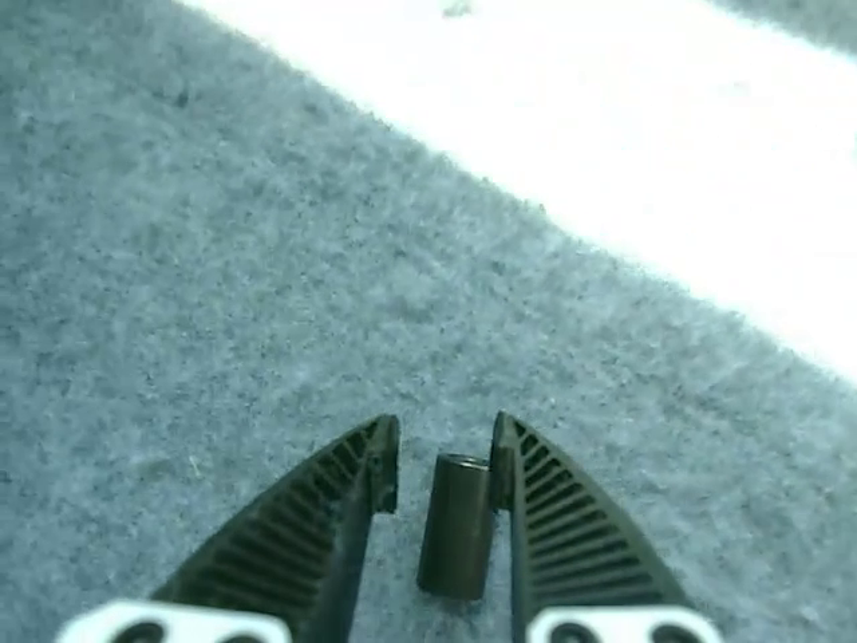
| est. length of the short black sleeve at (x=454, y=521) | 4 cm |
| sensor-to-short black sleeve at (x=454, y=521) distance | 15 cm |
